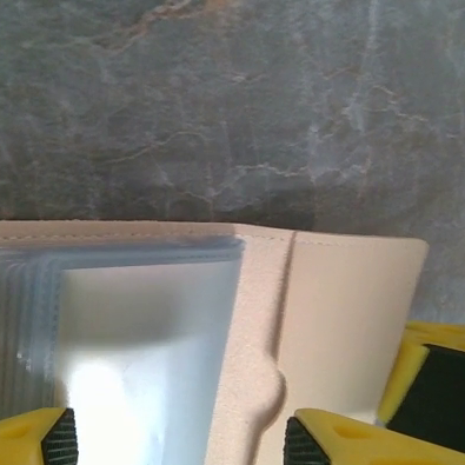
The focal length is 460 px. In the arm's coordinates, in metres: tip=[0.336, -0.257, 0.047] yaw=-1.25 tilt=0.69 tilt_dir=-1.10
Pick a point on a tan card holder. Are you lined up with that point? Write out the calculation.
Tan card holder: pixel (323, 303)
Where the gripper would land, going straight down: (129, 386)
Offset right in the picture ~ 0.068 m
Offset up in the picture ~ 0.002 m
Picture right, in the arm's axes = (cos(yaw), sin(yaw)) = (cos(-1.25), sin(-1.25)) = (0.315, -0.949)
Picture up, in the arm's axes = (-sin(yaw), cos(yaw)) = (0.949, 0.315)
Move = offset right * picture right + offset up * picture up = 0.068 * (0.315, -0.949) + 0.002 * (0.949, 0.315) = (0.023, -0.064) m
Goal = tip + move = (0.336, -0.257) + (0.023, -0.064) = (0.359, -0.321) m
Length of the move = sqrt(0.023**2 + (-0.064)**2) = 0.068 m
Lined up (within 0.02 m)? 0.068 >= 0.02, so no
